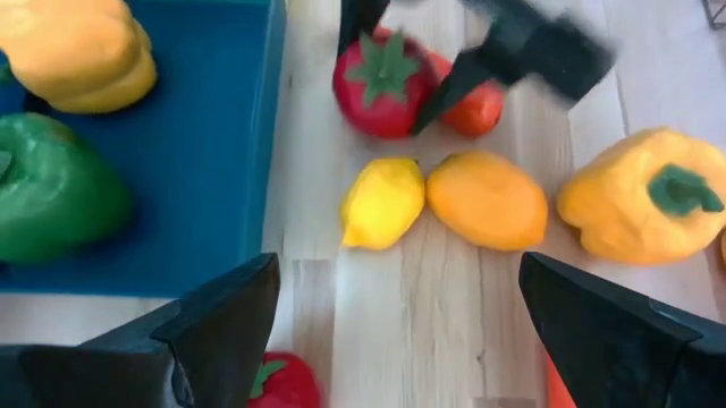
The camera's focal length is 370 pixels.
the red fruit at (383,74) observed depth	20.9 cm.
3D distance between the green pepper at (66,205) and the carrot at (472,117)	24.8 cm.
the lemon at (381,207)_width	5.1 cm.
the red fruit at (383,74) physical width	5.7 cm.
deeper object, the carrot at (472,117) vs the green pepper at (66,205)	The carrot.
